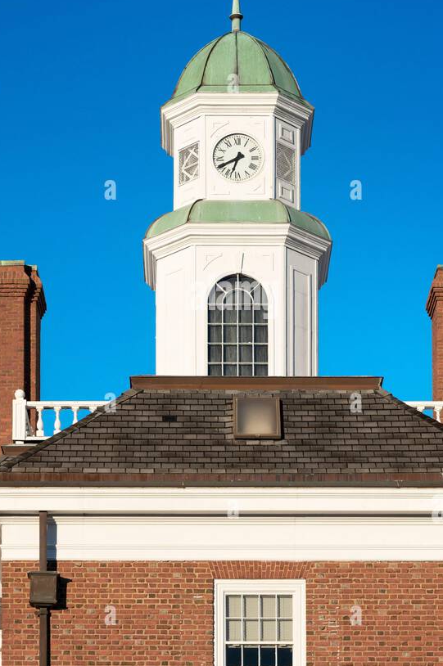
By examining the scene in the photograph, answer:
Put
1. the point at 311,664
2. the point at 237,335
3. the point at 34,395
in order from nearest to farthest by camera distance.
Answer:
1. the point at 311,664
2. the point at 237,335
3. the point at 34,395

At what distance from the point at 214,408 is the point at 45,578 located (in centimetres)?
382

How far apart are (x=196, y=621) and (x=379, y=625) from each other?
2.28 meters

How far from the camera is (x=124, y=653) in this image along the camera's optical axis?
788 inches

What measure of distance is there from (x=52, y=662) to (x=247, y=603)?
2.52m

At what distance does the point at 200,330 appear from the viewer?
29270mm

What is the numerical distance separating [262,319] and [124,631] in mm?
10413

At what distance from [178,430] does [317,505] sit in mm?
2509

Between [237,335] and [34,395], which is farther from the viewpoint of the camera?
[34,395]

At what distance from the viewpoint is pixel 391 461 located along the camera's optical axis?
20.8 m

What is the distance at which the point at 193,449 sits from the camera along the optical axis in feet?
69.4

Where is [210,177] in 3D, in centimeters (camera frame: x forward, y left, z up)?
(3007, 21, 291)

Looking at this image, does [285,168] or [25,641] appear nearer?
[25,641]

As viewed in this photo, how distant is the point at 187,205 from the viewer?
30135mm

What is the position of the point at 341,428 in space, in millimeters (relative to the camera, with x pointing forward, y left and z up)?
(21876, -1636, -1297)

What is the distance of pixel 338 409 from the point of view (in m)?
22.5

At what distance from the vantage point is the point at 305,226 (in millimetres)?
29788

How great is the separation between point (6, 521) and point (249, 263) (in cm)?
1060

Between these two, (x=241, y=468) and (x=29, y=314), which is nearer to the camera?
(x=241, y=468)

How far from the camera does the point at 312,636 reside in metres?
20.0

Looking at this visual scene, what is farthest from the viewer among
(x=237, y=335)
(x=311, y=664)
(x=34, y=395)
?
(x=34, y=395)

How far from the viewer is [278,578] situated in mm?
20162

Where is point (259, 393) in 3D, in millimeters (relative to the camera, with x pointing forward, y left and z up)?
(22854, -535, -866)
